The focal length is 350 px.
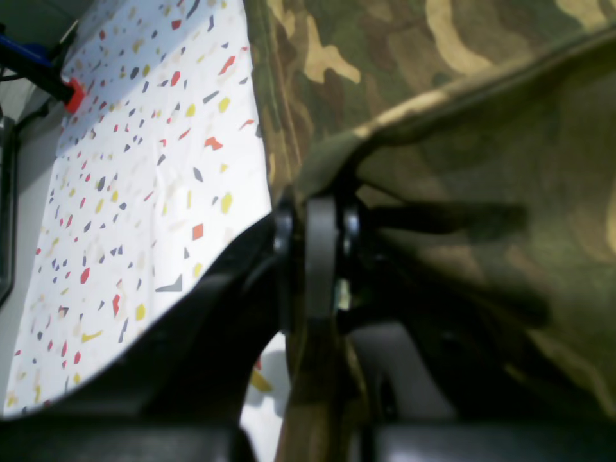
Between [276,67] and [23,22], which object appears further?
[23,22]

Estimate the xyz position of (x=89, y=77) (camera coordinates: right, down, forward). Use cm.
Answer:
(-25.1, -17.7, 40.4)

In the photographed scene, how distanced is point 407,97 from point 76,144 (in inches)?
15.02

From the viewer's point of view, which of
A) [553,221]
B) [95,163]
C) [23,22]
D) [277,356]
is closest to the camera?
[553,221]

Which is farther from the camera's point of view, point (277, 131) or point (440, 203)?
point (277, 131)

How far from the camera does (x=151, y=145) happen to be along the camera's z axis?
26.6cm

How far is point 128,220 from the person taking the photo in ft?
0.846

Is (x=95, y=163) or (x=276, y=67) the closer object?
(x=276, y=67)

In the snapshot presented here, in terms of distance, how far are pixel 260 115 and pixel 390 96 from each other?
75 mm

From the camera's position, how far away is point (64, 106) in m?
0.445

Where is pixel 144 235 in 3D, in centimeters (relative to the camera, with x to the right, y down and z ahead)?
(-10.9, 0.3, 23.5)

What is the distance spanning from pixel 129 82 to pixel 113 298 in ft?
0.680

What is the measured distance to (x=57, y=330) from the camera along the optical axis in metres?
0.283

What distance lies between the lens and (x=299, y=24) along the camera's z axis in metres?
0.190

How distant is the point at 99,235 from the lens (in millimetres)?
283

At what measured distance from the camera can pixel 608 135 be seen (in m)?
0.086

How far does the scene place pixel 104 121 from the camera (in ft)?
1.121

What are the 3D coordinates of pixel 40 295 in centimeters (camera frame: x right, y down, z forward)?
(-24.9, 6.0, 32.6)

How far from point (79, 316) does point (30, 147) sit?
36.6 centimetres

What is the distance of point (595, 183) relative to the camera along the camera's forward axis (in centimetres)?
8.7

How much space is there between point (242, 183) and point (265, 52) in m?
0.079

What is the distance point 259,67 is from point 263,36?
23 millimetres

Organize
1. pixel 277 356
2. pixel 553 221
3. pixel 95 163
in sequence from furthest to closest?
pixel 95 163 → pixel 277 356 → pixel 553 221
